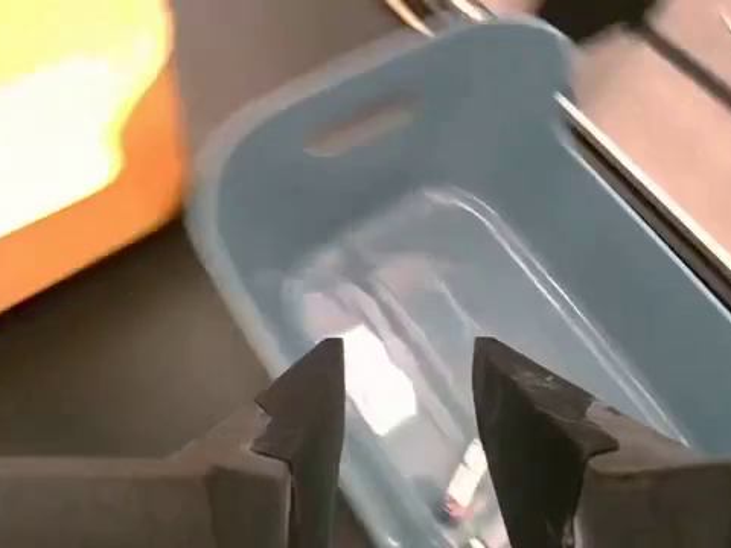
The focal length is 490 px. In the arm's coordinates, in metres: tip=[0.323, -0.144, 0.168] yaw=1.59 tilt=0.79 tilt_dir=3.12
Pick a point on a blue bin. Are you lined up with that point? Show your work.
Blue bin: at (410, 226)
Going straight down, the gripper lands at: (362, 443)
Gap right in the picture ≈ 0.032 m
Gap up in the picture ≈ 0.132 m
Picture right, in the arm's axes = (cos(yaw), sin(yaw)) = (cos(1.59), sin(1.59)) = (-0.019, 1.000)
Picture up, in the arm's axes = (-sin(yaw), cos(yaw)) = (-1.000, -0.019)
Move = gap right × picture right + gap up × picture up = 0.032 × (-0.019, 1.000) + 0.132 × (-1.000, -0.019) = (-0.133, 0.029) m
Goal = tip + move = (0.323, -0.144) + (-0.133, 0.029) = (0.190, -0.115) m
Length of the move = √((-0.133)² + 0.029²) = 0.136 m
Lined up (within 0.02 m)? 0.136 ≥ 0.02, so no
